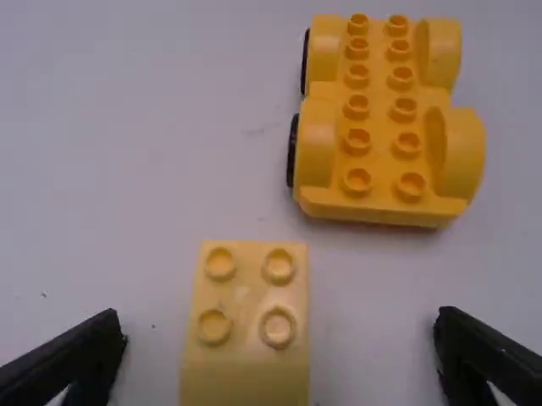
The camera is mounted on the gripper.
[INFO] the pale yellow block at (246, 375) range from camera: 7.4 cm
[INFO] claw tip to the studs at (279, 327) distance: 1.8 cm
[INFO] the pale yellow block at (246, 375) side-to-side offset: Left: 0.8 cm
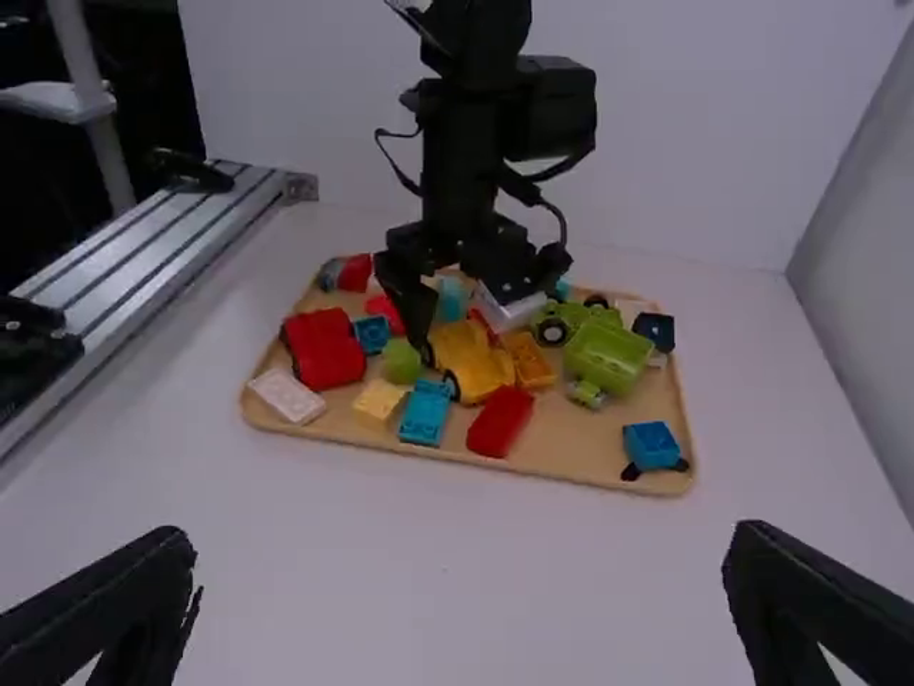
[INFO] the wooden tray at (570, 465) range from camera: 44.7 cm
[INFO] the wooden tray at (570, 465) side-to-side offset: Right: 8.7 cm
